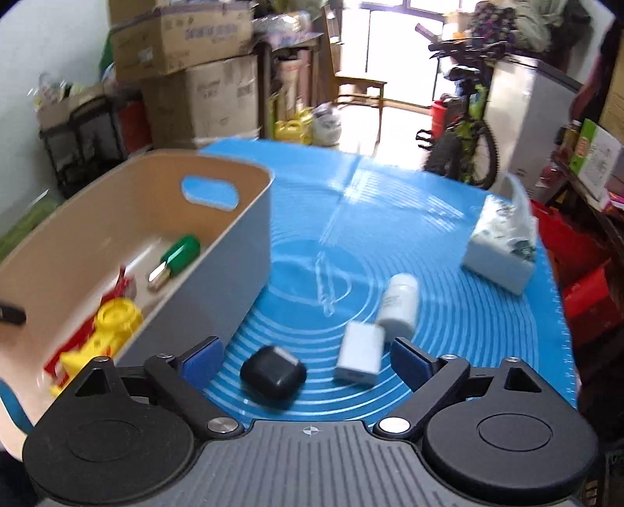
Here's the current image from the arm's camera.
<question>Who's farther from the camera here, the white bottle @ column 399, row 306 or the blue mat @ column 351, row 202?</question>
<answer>Of the white bottle @ column 399, row 306 and the blue mat @ column 351, row 202, the more distant from the viewpoint is the blue mat.</answer>
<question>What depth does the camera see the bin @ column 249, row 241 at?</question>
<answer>The bin @ column 249, row 241 sits 230 mm from the camera.</answer>
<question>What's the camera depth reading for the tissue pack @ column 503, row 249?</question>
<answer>The depth of the tissue pack @ column 503, row 249 is 293 mm.</answer>
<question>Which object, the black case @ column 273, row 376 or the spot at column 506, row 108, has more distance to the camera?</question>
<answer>Of the black case @ column 273, row 376 and the spot at column 506, row 108, the one farther from the camera is the spot at column 506, row 108.</answer>
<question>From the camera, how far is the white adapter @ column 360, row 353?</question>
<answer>From the look of it, the white adapter @ column 360, row 353 is 238 mm from the camera.</answer>
